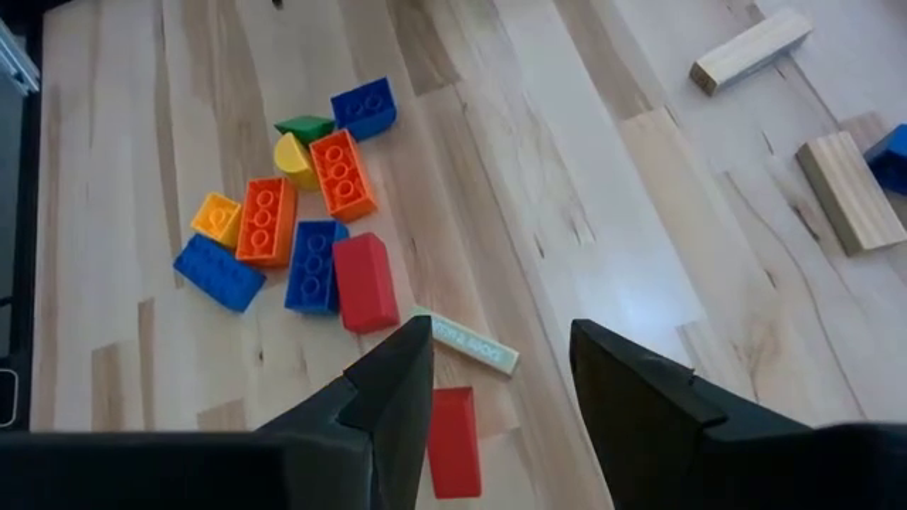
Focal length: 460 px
Are the gripper and the red block at (370,313) aligned to within 4 centimeters? Format: JSON
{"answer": false}

Which horizontal and vertical shift centers the end effector on the yellow block at (291,155) in cm? No need to be exact. Format: JSON Use signs: + is left and up.
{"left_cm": 14, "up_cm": 1}

Should the TCP slide left or right to align with the blue brick at (231,282)? Format: JSON
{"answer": "left"}

How much farther forward along the approach axis is the yellow block at (291,155) than the fingertips in cm? No need to be exact. Format: JSON
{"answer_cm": 25}

